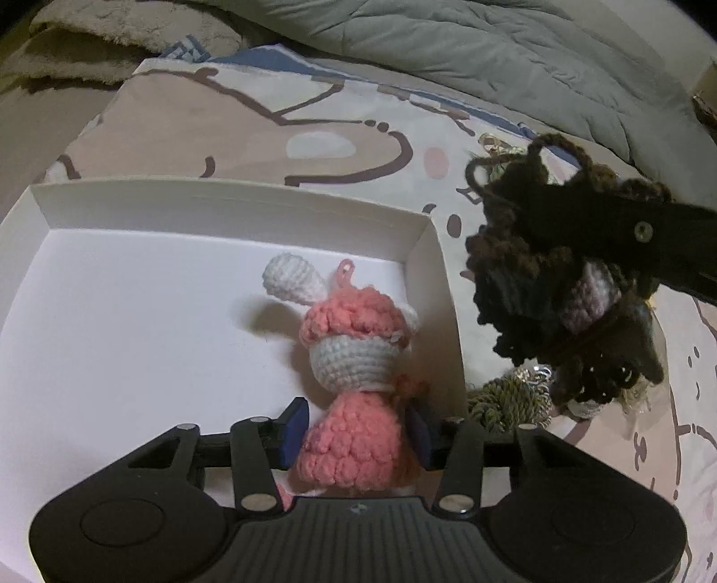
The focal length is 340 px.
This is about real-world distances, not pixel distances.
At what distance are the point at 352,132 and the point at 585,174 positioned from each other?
273 millimetres

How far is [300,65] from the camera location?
32.2 centimetres

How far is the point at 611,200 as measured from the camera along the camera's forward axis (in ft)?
0.237

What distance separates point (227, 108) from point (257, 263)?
0.211 metres

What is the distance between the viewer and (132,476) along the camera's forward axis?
2.35 inches

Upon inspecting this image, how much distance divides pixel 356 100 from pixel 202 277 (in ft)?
0.877

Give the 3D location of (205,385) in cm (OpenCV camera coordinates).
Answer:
(-8.3, 3.1, 16.9)

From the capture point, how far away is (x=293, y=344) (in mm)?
191

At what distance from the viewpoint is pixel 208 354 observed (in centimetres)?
17.6

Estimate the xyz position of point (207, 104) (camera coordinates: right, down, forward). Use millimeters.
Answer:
(-159, -236, 269)

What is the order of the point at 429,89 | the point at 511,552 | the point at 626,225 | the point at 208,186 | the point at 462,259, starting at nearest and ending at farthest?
the point at 511,552 → the point at 626,225 → the point at 208,186 → the point at 462,259 → the point at 429,89

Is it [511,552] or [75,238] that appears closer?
[511,552]

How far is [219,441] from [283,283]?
0.251ft

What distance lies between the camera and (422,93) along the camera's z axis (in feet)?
1.203

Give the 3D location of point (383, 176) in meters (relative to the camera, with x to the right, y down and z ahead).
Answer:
(0.023, -0.134, 0.275)

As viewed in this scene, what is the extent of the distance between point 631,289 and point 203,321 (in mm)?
205

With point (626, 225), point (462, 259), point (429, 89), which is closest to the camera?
point (626, 225)

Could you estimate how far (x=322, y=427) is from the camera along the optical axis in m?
0.129

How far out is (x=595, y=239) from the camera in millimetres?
80

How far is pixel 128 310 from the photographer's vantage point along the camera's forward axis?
0.175m

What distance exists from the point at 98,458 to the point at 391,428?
6.32 inches

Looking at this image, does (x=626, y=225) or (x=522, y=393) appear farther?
(x=522, y=393)
